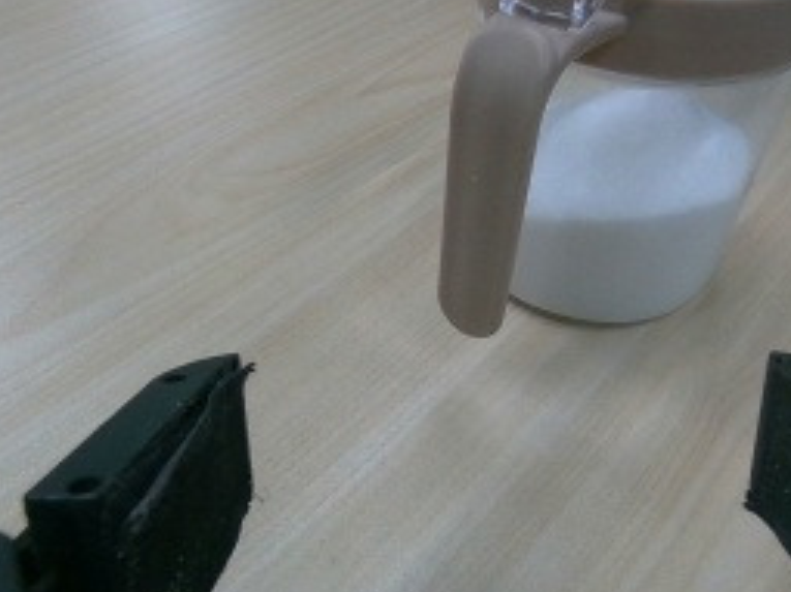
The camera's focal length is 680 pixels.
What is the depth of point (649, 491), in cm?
16.0
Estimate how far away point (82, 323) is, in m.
0.189
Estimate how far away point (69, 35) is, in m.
0.296
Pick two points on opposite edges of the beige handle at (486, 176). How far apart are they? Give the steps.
Physical span ≈ 6.0 cm
Opposite edges: (440, 288), (551, 25)
Span in the image = √((551 − 440)² + (288 − 25)²) = 285 px
